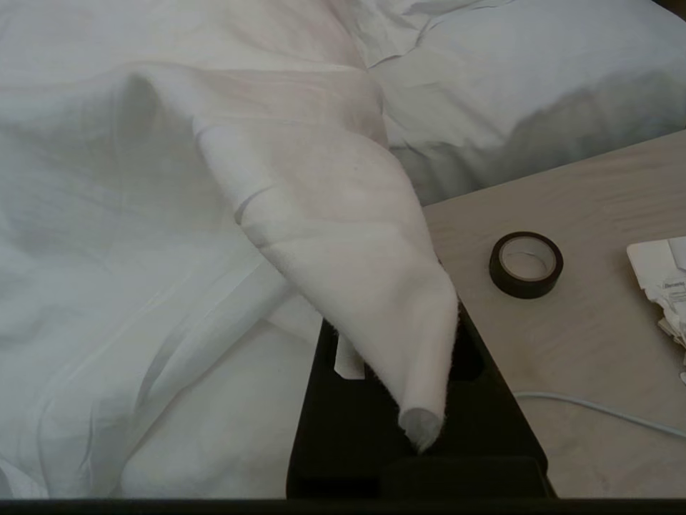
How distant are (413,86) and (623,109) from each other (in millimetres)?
232

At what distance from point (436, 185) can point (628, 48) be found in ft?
0.782

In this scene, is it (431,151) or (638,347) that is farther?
(431,151)

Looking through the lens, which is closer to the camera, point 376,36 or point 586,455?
point 586,455

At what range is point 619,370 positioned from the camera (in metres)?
0.332

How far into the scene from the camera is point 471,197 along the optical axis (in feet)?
1.471

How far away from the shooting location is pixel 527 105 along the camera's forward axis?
45.1 cm

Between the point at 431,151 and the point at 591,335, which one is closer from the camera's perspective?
the point at 591,335

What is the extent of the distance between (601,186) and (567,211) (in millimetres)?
52

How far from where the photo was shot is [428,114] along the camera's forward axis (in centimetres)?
44.7

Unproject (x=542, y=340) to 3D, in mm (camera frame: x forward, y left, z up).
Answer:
(352, -153, -64)

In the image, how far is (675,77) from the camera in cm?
47.6

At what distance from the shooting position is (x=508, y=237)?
390 mm

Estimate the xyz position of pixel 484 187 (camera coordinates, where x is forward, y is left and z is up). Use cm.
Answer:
(48.9, -15.0, 7.5)

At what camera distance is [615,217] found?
0.417 m

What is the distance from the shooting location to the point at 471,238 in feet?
1.367

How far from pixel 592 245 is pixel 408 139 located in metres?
0.192
